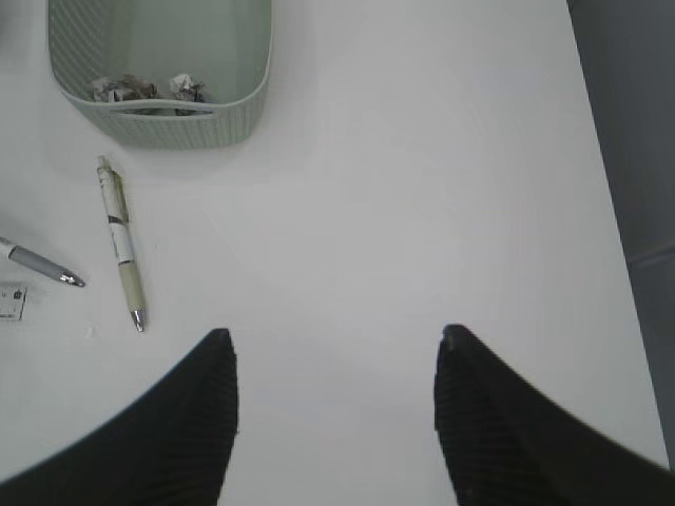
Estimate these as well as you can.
remaining stroke from the fingertips to the green basket at 216,41: 41.2 cm
wrist-cam end effector alignment to the green basket at 216,41: left: 10.1 cm, up: 3.5 cm
